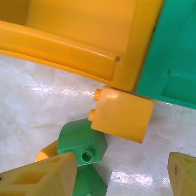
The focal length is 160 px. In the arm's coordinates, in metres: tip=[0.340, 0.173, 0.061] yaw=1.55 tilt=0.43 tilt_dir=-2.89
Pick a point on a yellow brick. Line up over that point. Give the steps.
Yellow brick: at (121, 114)
Where the gripper would land: (128, 136)
Error right in the image: about -0.003 m
Error up in the image: about 0.025 m
Image right, in the arm's axes = (cos(yaw), sin(yaw)) = (cos(1.55), sin(1.55)) = (0.021, 1.000)
Image up, in the arm's axes = (-sin(yaw), cos(yaw)) = (-1.000, 0.021)
Move = error right * image right + error up * image up = -0.003 * (0.021, 1.000) + 0.025 * (-1.000, 0.021) = (-0.025, -0.002) m
Target = tip + move = (0.340, 0.173) + (-0.025, -0.002) = (0.315, 0.171) m
Distance to move = sqrt((-0.025)^2 + (-0.002)^2) = 0.025 m
Already lined up (within 0.02 m)? 0.025 >= 0.02, so no
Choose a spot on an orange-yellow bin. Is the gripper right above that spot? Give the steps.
Orange-yellow bin: at (72, 32)
Where the gripper would land: (128, 136)
Error right in the image: about -0.048 m
Error up in the image: about 0.092 m
Image right, in the arm's axes = (cos(yaw), sin(yaw)) = (cos(1.55), sin(1.55)) = (0.021, 1.000)
Image up, in the arm's axes = (-sin(yaw), cos(yaw)) = (-1.000, 0.021)
Move = error right * image right + error up * image up = -0.048 * (0.021, 1.000) + 0.092 * (-1.000, 0.021) = (-0.093, -0.046) m
Target = tip + move = (0.340, 0.173) + (-0.093, -0.046) = (0.247, 0.127) m
Distance to move = sqrt((-0.093)^2 + (-0.046)^2) = 0.104 m
Lined up (within 0.02 m)? 0.104 >= 0.02, so no
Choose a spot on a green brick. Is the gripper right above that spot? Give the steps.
Green brick: at (81, 142)
Where the gripper would land: (128, 136)
Error right in the image: about -0.033 m
Error up in the image: about 0.002 m
Image right, in the arm's axes = (cos(yaw), sin(yaw)) = (cos(1.55), sin(1.55)) = (0.021, 1.000)
Image up, in the arm's axes = (-sin(yaw), cos(yaw)) = (-1.000, 0.021)
Move = error right * image right + error up * image up = -0.033 * (0.021, 1.000) + 0.002 * (-1.000, 0.021) = (-0.003, -0.033) m
Target = tip + move = (0.340, 0.173) + (-0.003, -0.033) = (0.337, 0.140) m
Distance to move = sqrt((-0.003)^2 + (-0.033)^2) = 0.033 m
Lined up (within 0.02 m)? 0.033 >= 0.02, so no
